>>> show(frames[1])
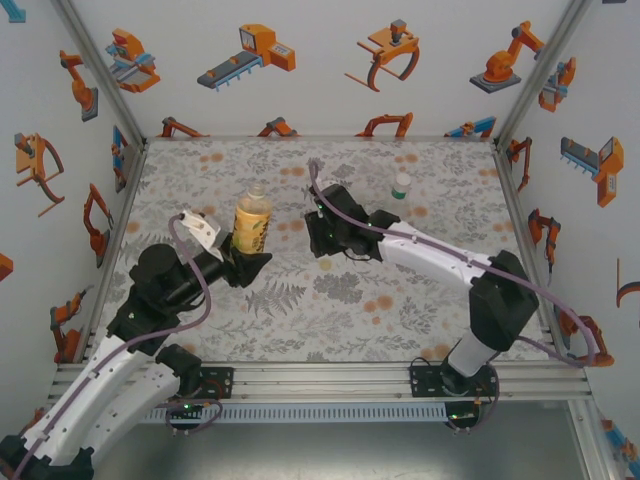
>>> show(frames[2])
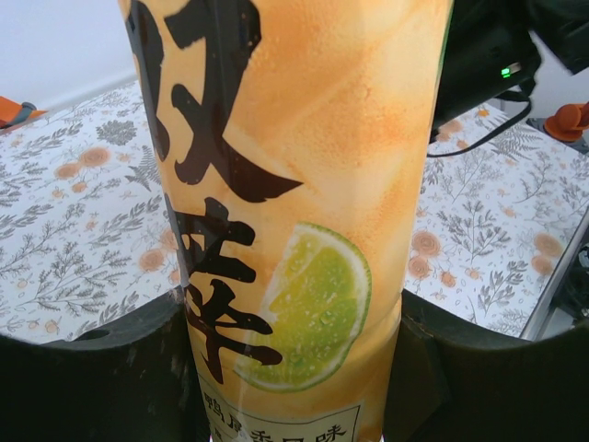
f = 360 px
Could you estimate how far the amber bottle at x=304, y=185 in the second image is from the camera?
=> 58 mm
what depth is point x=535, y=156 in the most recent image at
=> 618 mm
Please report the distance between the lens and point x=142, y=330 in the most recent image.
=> 76 mm
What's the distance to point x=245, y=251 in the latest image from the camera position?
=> 64 mm
